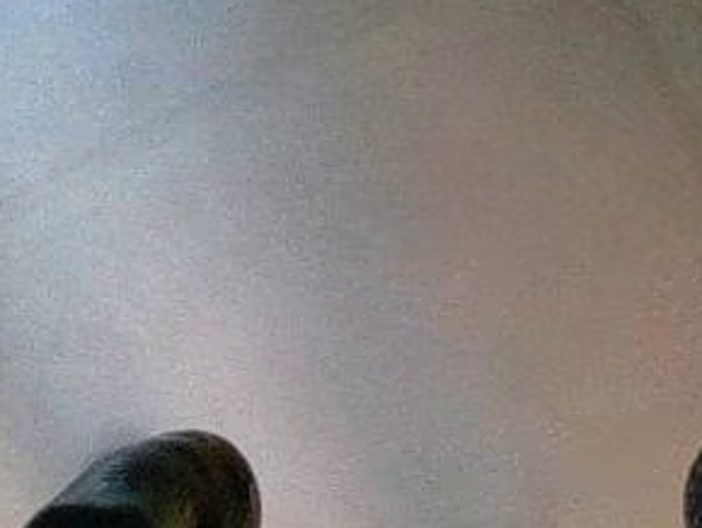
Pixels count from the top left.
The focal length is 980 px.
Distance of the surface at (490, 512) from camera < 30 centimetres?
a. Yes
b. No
b
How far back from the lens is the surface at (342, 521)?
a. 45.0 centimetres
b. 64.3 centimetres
b
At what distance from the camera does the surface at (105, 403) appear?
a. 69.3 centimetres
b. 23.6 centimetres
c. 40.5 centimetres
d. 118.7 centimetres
a
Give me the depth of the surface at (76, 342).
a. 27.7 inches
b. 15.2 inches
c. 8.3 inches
a
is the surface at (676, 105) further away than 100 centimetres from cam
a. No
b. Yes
a
